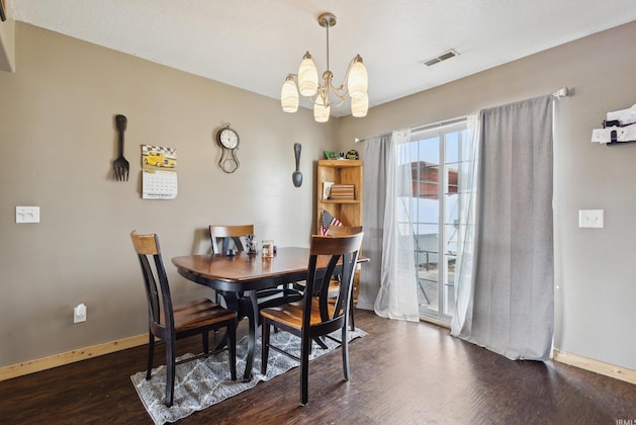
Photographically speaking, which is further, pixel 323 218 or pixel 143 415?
pixel 323 218

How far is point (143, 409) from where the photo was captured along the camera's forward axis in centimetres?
172

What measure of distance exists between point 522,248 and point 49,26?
3.94 metres

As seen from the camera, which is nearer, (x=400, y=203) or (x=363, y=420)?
(x=363, y=420)

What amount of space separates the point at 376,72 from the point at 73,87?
2519 millimetres

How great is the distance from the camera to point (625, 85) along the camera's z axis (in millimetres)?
2100

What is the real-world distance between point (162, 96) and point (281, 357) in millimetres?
2470

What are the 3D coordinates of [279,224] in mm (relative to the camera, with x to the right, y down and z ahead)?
(-459, 138, 3628)

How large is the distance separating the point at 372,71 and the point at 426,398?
2656 millimetres

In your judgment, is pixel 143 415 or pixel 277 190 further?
pixel 277 190

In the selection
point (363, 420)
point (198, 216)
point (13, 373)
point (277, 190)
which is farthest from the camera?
point (277, 190)

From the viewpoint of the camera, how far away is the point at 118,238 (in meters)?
2.52

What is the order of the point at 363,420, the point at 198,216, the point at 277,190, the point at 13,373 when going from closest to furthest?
the point at 363,420 → the point at 13,373 → the point at 198,216 → the point at 277,190

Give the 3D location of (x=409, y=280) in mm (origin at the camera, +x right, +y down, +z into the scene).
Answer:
(976, 731, 3270)

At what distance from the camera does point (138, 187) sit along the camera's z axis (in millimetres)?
2613

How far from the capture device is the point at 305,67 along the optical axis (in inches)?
74.0

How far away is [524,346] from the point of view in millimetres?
2392

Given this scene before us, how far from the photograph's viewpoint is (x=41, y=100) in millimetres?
2206

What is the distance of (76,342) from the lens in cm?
232

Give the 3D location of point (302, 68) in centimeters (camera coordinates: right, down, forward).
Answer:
(-9, -90, 189)

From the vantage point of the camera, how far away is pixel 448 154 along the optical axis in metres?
3.15

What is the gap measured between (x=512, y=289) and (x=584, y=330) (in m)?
0.50

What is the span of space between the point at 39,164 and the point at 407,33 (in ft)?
9.35
